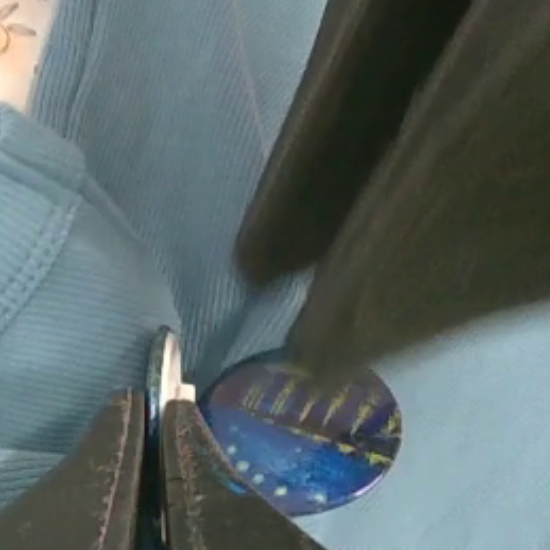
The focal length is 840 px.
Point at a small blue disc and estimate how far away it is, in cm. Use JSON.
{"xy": [308, 444], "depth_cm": 16.6}
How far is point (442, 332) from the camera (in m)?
0.129
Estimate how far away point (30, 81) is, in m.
0.191
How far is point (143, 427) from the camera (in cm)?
12.7
